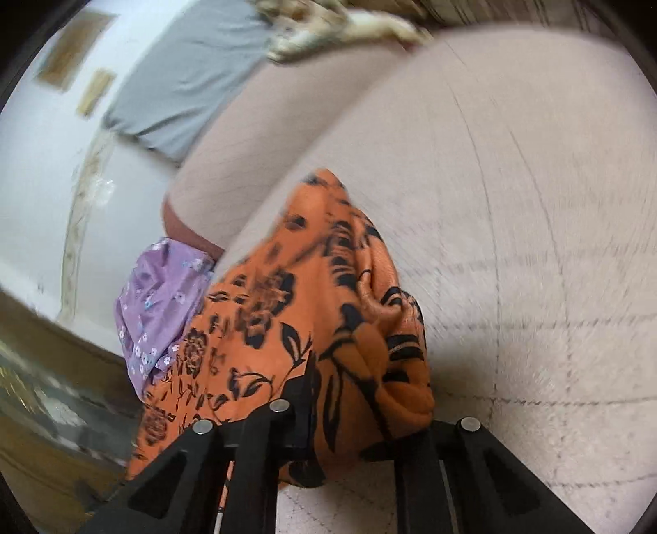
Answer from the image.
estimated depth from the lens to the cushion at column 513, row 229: 10 cm.
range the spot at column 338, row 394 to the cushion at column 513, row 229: 12 cm.
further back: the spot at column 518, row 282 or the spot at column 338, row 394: The spot at column 518, row 282.
